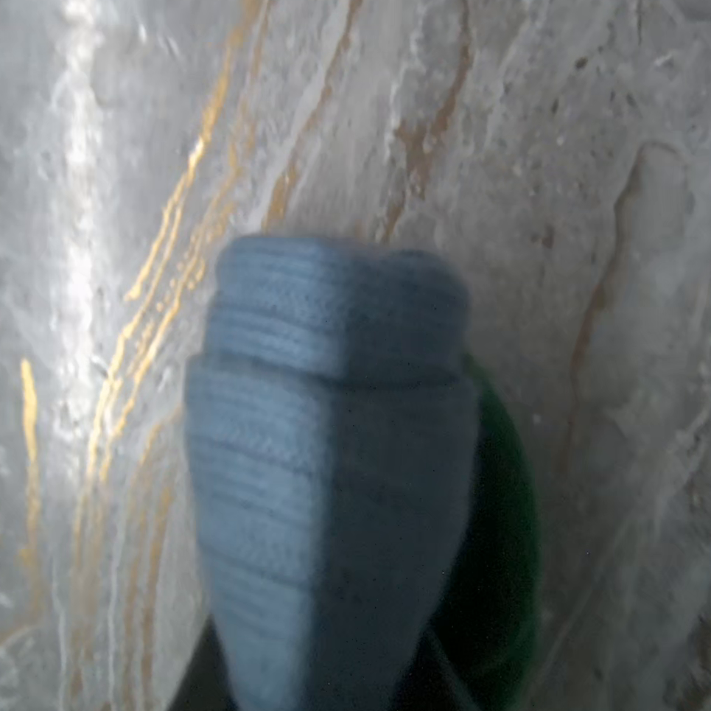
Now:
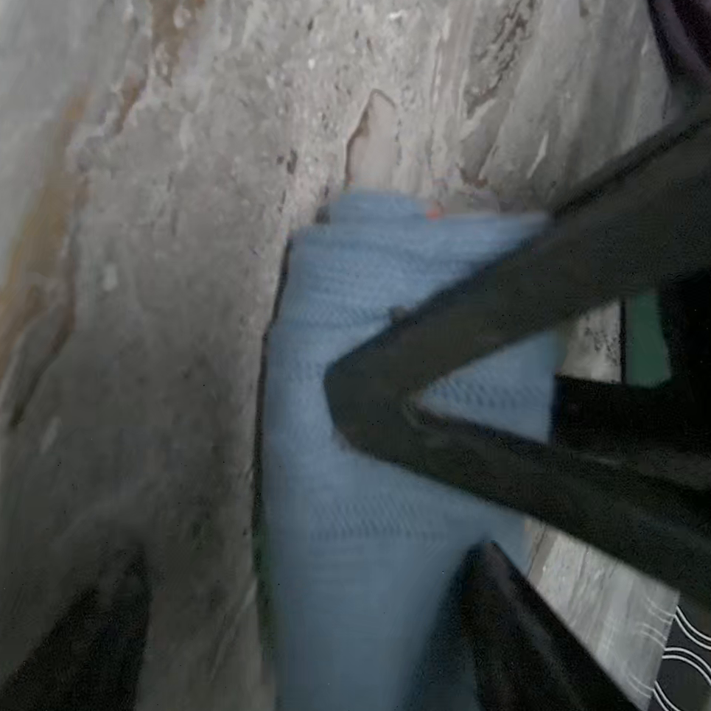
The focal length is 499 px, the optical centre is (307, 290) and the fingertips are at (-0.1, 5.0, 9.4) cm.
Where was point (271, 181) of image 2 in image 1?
[527, 258]
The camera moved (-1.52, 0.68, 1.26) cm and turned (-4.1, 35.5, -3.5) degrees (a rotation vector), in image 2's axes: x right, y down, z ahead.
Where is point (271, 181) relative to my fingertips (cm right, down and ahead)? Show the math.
In image 1: (527, 258)
Lens distortion: small
Corrected for the turn = (527, 258) rotated by (4.1, -35.5, 3.5) degrees = (207, 228)
Parallax in x = 207 - 271 = -64 px
Pixels from centre = 207 - 307 = -100 px
Depth = (focal length * move right - pixels from centre * move ahead) / parallax = (499 * (-1.52) - (-100) * 1.26) / (-64) = (-758.48 - (-126)) / (-64) = -632.48 / (-64) = 9.9 cm
Right of the camera ~ -0.7 cm
Down from the camera ~ -2.0 cm
Offset = (right, down, depth) - fingertips = (-0.7, -2.0, 9.9) - (-0.1, 5.0, 9.4) = (-0.6, -7.0, 0.5) cm
Between the fingers? no
